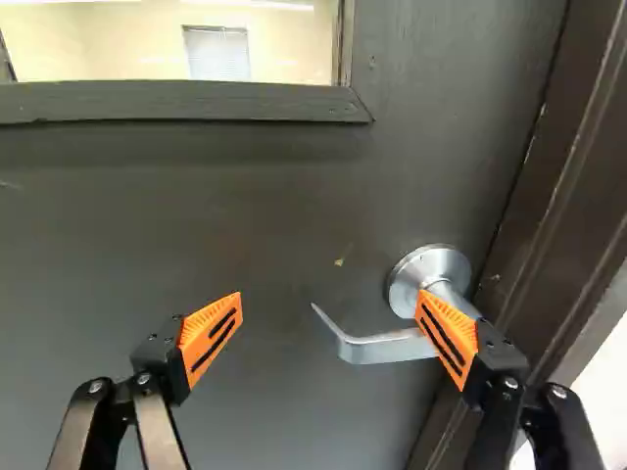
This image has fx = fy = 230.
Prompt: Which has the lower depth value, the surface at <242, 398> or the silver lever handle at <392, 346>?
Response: The silver lever handle at <392, 346>

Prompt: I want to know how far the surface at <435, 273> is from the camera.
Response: ~0.221 m

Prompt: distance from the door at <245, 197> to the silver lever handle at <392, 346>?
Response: ~0.154 m

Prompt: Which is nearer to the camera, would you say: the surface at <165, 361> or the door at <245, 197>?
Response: The surface at <165, 361>

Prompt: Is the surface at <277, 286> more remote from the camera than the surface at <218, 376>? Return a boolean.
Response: False

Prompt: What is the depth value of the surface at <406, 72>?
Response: ~0.157 m

